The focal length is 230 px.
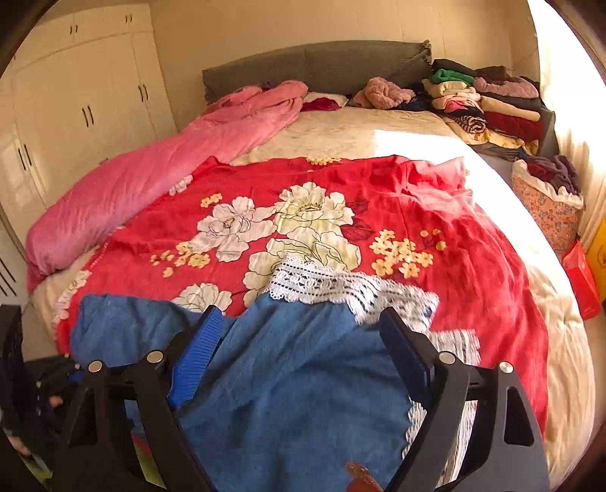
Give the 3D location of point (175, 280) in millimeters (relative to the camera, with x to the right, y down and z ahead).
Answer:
(-198, 49, 328)

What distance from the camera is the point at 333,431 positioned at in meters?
0.153

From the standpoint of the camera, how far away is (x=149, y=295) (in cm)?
31.1

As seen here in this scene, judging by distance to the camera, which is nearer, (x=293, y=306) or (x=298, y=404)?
(x=298, y=404)

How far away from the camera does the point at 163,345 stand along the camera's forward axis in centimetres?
22.2

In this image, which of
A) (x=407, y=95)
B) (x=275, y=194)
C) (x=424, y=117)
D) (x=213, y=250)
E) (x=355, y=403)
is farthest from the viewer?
(x=407, y=95)

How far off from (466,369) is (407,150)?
0.750 meters

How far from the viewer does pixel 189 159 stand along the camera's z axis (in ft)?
2.114

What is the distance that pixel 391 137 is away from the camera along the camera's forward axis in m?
0.775

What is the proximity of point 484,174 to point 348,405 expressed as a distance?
66.3cm

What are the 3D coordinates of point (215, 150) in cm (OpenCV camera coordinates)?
(-29.2, -33.6, 70.8)

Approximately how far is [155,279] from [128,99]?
8.681 feet

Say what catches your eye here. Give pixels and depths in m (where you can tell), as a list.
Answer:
- pants [295, 379]: 0.194 m
- pink duvet [152, 182]: 0.568 m
- grey headboard [314, 64]: 1.504 m
- floral basket [549, 204]

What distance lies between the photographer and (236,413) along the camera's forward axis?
0.174m

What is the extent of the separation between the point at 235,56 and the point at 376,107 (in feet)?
5.168

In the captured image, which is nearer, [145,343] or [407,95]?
[145,343]

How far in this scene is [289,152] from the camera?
2.465 ft

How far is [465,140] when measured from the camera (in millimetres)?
1065
